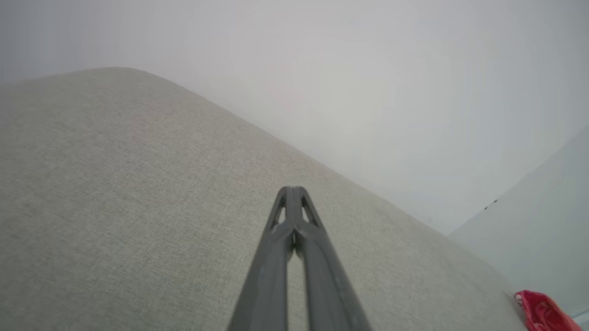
Along the viewing direction, how far away is the point at (220, 23) (millimeters)? Roughly is fine. Just the number.
Answer: 477
quick q: the point at (424, 54) farther from cam than the point at (88, 137)?
Answer: yes
Tell me how far it is between the point at (424, 54) and the point at (88, 137). (in millimeters) Roughly is fine. Just the number.
Answer: 609
How far is the point at (54, 169) from me, looking through this camera (millimeters)? Roughly is fine. Just the number.
Answer: 197
Pick the farther one: the point at (402, 78) or the point at (216, 136).
Answer: point at (402, 78)
What's the depth to the point at (380, 54) (millimeters)? Roughly is fine. Just the number.
Answer: 499
